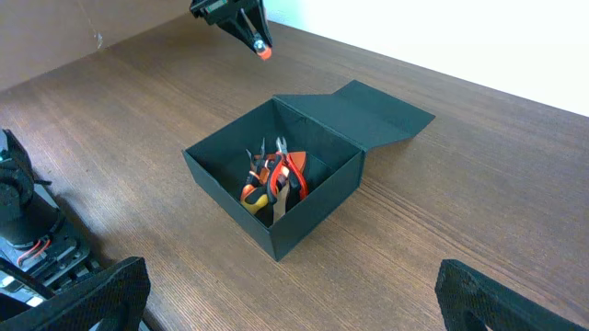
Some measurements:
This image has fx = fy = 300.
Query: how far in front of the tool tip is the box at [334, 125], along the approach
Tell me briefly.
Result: That'd be 382 mm.
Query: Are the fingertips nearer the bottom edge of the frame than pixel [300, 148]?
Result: Yes.
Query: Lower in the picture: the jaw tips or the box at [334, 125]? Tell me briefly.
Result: The jaw tips are lower in the picture.
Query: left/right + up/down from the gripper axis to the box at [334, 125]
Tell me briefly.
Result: Shift 64 mm right and 68 mm down.
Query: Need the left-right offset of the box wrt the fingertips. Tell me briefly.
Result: Should be 64 mm right.
